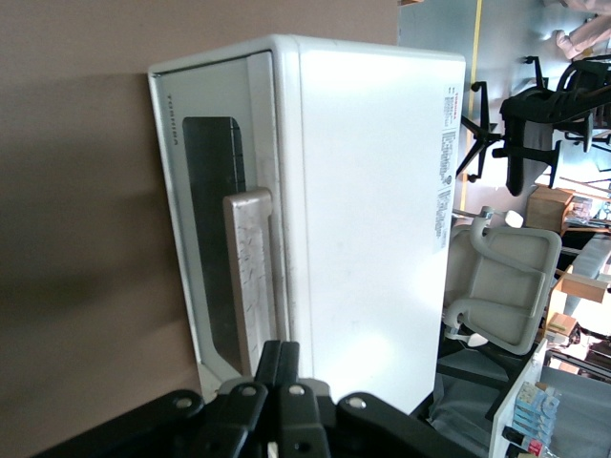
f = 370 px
Q1. Which is closer to the camera if you compare the spot at x=27, y=380 and the silver bar handle located at x=250, y=277?
A1. The silver bar handle located at x=250, y=277

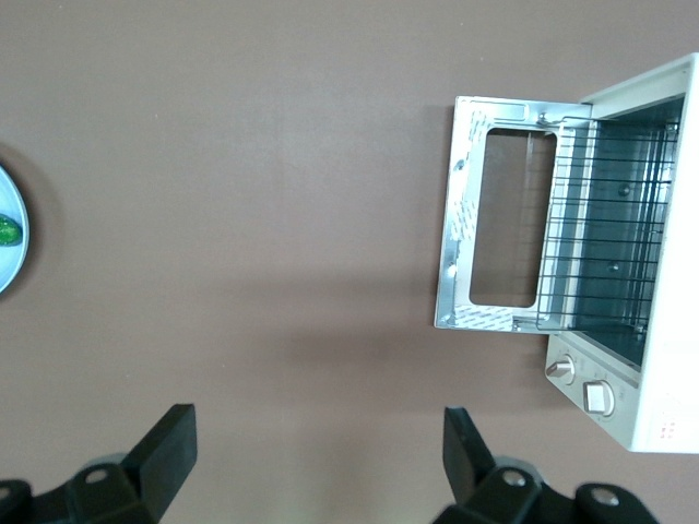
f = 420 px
Q2. Which is closer to the camera if you compare the spot at x=618, y=191 and the spot at x=676, y=222?
A2. The spot at x=676, y=222

